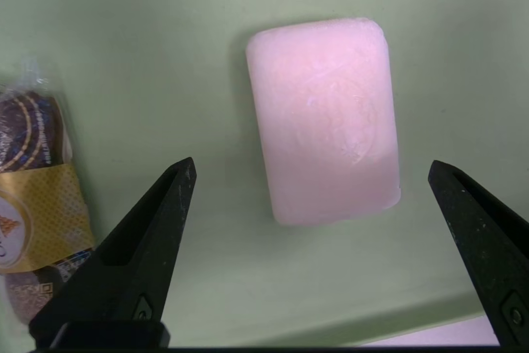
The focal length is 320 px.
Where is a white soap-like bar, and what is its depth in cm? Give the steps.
Position in the image: (319, 62)
Opposite edges: (312, 22), (344, 219)
Apparent size = √((344 - 312)² + (219 - 22)²) = 200 px
Actual size ≈ 8.5 cm
Distance from the camera = focal length · actual size / apparent size = 320 · 8.5 / 200 = 13.6 cm
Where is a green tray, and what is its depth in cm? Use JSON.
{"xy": [356, 281], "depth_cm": 17.8}
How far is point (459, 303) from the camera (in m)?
0.182
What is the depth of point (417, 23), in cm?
15.6
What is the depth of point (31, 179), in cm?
13.2
